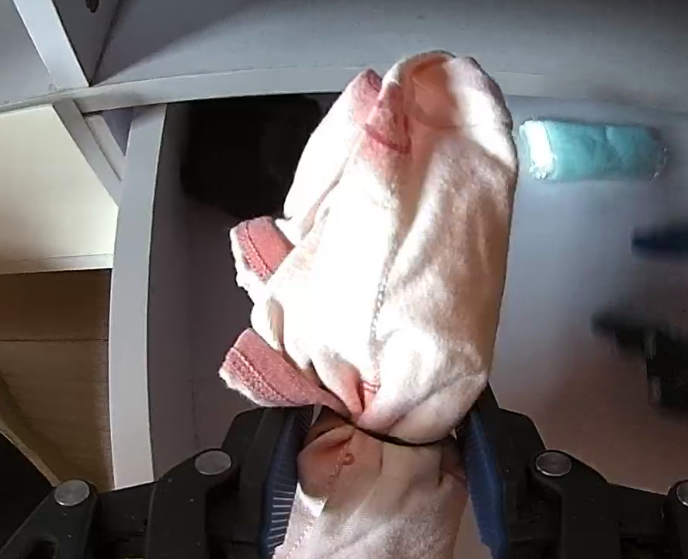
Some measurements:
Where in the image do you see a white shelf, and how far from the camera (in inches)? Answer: (135, 293), 8.4 inches
